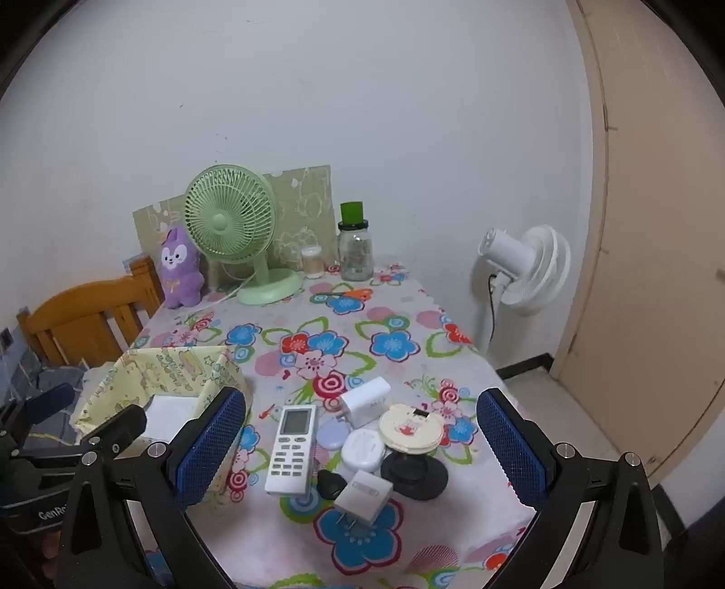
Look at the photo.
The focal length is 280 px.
The z-distance from the camera to the point at (429, 343) is 0.45 m.
From where the picture was taken, the point at (384, 109) is about 0.60 m away.
Going straight from the point at (393, 439) to the point at (397, 229) covers 0.63 m.
From the lens, the point at (175, 171) is about 0.56 m away.
From the lens, the point at (336, 336) is about 0.48 m away.
